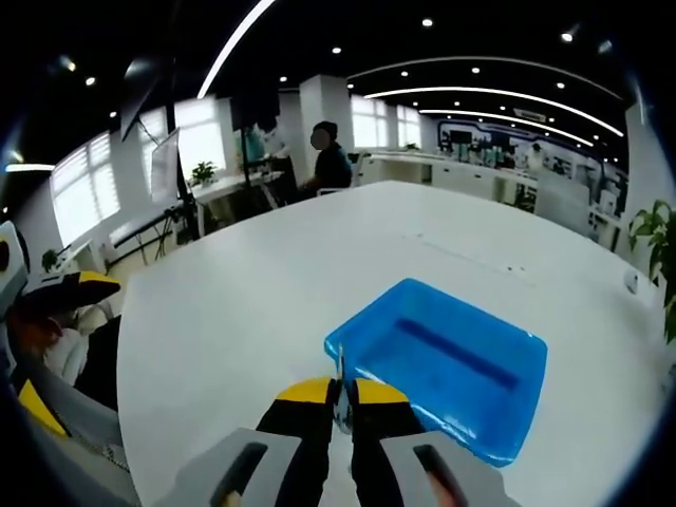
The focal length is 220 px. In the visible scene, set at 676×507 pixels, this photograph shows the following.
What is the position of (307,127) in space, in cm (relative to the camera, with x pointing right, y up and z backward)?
(-57.3, 246.3, -327.6)

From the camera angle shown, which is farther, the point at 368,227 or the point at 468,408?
the point at 368,227

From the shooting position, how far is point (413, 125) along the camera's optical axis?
507.7 centimetres

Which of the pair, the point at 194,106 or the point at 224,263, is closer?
the point at 224,263

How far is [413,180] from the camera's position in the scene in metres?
3.192

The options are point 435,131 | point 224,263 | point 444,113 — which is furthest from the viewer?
point 435,131

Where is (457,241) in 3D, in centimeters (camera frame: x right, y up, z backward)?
(24.6, 5.9, -42.2)

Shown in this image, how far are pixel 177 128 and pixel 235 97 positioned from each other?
3.946 ft

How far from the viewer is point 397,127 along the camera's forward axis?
4.922m

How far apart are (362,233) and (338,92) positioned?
382.7cm

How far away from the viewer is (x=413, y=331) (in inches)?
8.94

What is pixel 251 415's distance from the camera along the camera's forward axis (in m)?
0.157

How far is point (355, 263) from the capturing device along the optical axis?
37.3cm

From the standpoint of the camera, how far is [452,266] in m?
0.343

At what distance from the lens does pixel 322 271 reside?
357 mm

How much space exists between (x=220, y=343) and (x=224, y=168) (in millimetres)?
4383

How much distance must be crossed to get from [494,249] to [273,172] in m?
2.081

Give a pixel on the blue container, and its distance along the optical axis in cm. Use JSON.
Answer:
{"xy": [455, 371], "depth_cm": 17.9}
